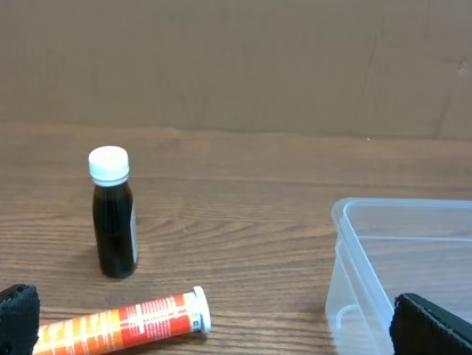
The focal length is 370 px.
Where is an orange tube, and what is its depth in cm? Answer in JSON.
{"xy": [80, 338], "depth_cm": 24.6}
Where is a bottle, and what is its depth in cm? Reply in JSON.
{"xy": [113, 204], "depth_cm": 29.0}
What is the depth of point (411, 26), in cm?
53.7
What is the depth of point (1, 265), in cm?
33.3
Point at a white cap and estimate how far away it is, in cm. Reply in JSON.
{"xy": [107, 156], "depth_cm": 28.5}
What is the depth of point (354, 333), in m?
0.244
